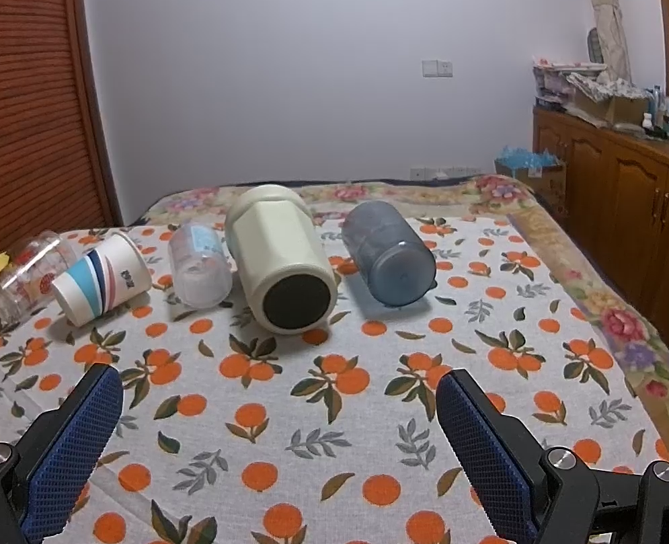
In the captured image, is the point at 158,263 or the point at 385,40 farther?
the point at 385,40

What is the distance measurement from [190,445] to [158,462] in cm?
2.4

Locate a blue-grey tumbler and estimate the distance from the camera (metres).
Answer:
(388, 253), 0.341 metres

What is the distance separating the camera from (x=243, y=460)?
0.225m

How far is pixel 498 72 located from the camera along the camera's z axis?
200.2 cm

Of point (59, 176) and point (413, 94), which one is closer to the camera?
point (59, 176)

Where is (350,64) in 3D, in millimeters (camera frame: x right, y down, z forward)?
(111, -1095, 2002)

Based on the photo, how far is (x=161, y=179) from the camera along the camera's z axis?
2303mm

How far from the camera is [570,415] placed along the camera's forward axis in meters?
0.237

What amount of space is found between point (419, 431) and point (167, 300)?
268 mm

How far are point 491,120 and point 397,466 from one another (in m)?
2.315

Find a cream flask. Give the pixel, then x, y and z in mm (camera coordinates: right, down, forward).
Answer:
(280,262), at (-39, -7, 302)

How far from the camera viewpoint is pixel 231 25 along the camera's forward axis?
1.883 m

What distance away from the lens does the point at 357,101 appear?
2102 mm

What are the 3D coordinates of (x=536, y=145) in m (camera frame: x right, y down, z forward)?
(1.193, -0.707, 2.125)

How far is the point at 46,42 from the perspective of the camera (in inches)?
35.17

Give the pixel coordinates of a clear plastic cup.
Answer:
(200,265)

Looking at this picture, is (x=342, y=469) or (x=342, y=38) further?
(x=342, y=38)

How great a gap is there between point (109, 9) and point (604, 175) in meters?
2.703

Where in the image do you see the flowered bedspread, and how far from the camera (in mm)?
(627, 333), 681 mm

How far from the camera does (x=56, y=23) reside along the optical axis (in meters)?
0.925
